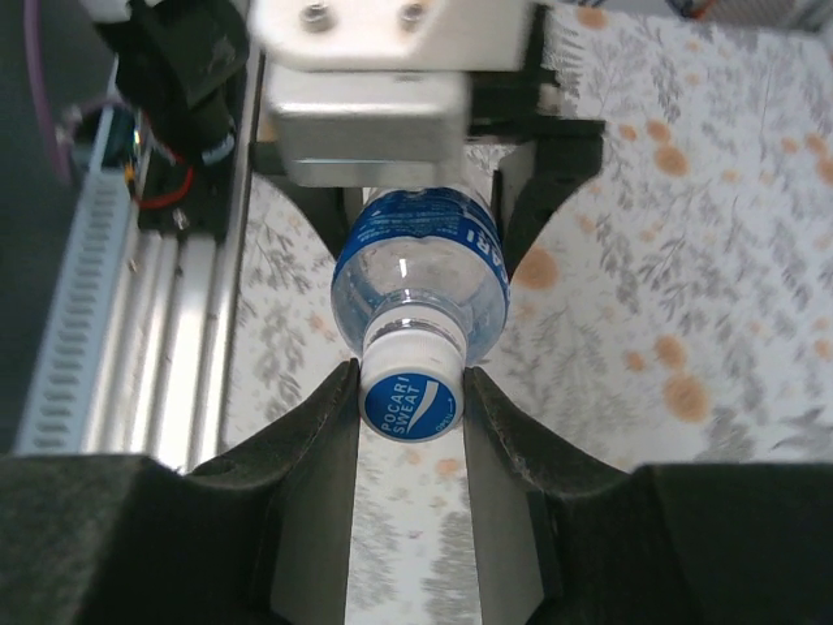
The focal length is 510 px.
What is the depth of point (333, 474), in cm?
9.7
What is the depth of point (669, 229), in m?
0.51
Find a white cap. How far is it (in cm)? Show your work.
Location: (411, 365)
Edges: (409, 442), (414, 306)
Size in pixels = sqrt((414 - 409)^2 + (442 - 306)^2) = 136 px
Physical size ≈ 3.8 cm
Distance from the camera = focal length * physical size / size in pixels = 510 * 3.8 / 136 = 14.2 cm
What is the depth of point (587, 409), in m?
0.42
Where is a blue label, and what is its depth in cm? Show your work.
Location: (409, 406)
Edges: (364, 401), (455, 412)
Size in pixels = sqrt((455 - 364)^2 + (412 - 401)^2) = 92 px
Physical size ≈ 2.4 cm
Distance from the camera = focal length * physical size / size in pixels = 510 * 2.4 / 92 = 13.3 cm
